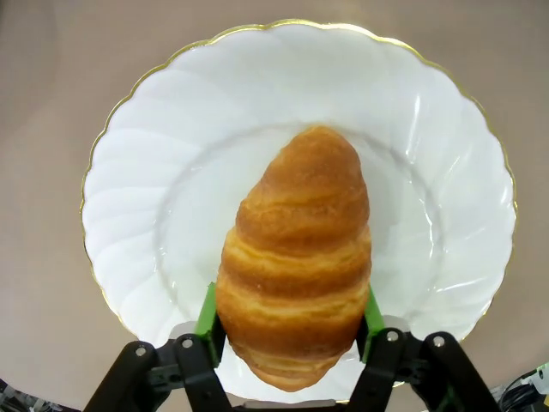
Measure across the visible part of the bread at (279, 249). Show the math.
Actual size ≈ 5.7 cm
Opposite edges: (228, 233), (370, 279)
Size in the image = √((370 − 228)² + (279 − 233)²) = 149 px
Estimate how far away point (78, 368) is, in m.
0.24
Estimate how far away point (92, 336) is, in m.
0.20
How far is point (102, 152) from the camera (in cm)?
12.0
